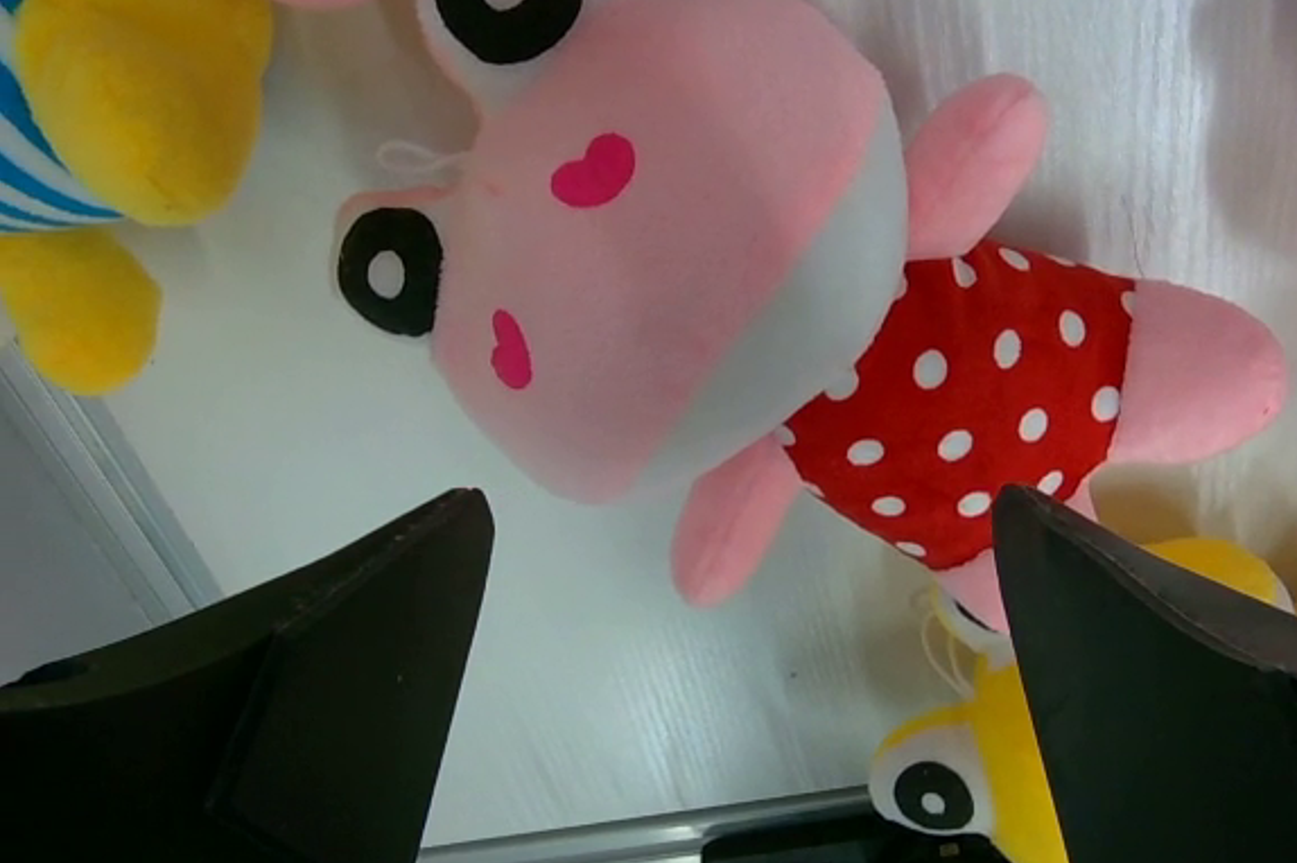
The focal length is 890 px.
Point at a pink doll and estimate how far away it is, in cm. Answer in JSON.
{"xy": [692, 269], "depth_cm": 16.3}
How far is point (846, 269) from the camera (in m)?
0.169
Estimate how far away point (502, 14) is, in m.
0.174
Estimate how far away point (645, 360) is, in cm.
16.8
